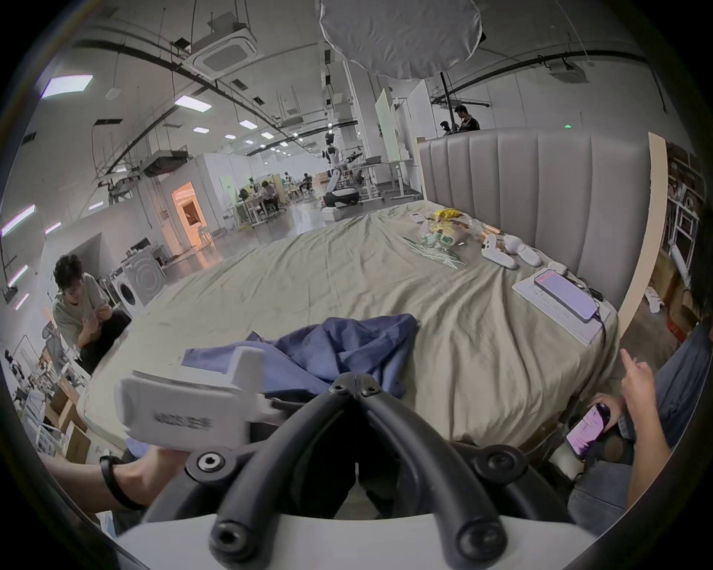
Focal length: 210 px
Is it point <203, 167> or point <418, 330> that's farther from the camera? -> Point <203, 167>.
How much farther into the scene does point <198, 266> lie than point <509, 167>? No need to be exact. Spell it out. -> Three thousand eighty-one millimetres.
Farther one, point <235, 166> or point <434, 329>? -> Point <235, 166>.
